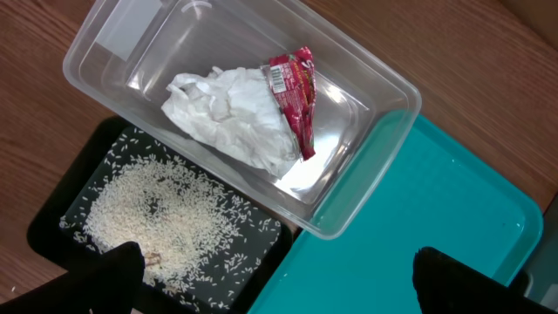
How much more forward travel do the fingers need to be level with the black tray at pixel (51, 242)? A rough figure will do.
20 cm.
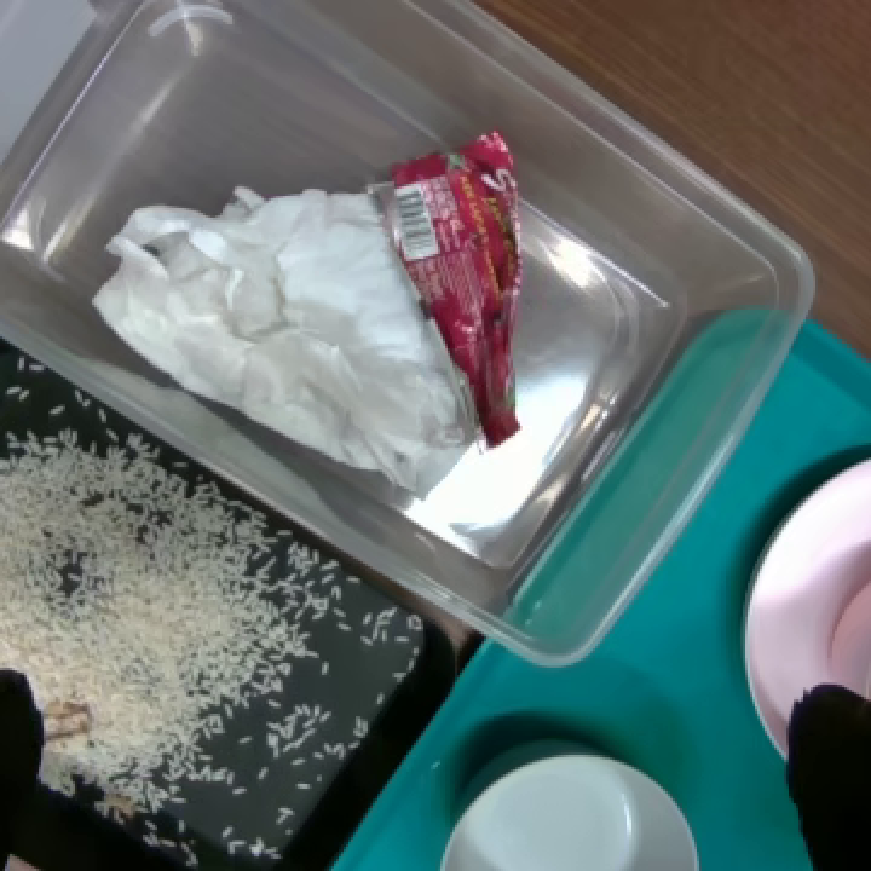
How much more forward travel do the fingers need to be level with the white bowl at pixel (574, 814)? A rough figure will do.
20 cm.
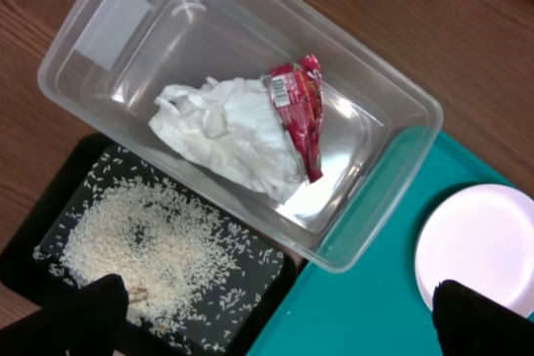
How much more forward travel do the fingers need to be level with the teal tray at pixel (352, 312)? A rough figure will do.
22 cm.
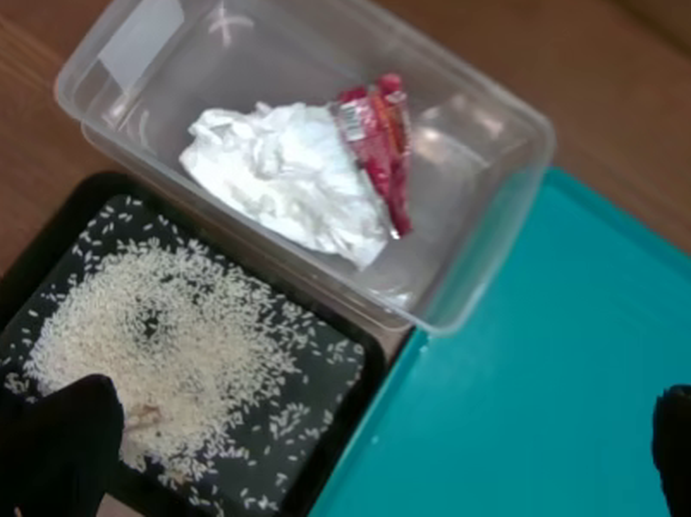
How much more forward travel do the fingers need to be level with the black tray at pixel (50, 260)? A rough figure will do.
30 cm.
